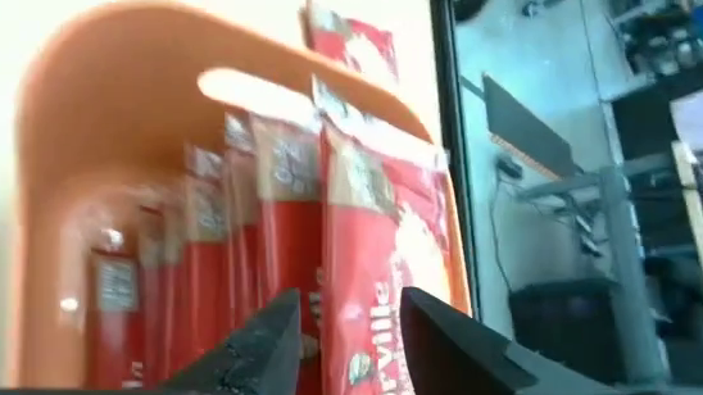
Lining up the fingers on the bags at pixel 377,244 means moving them 0.5 in right and 0.1 in up.
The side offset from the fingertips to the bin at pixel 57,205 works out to 5.1 in left.
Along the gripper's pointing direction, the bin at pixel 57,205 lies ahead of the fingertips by 3.5 in.
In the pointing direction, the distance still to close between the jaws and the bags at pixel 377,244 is 1.3 in.
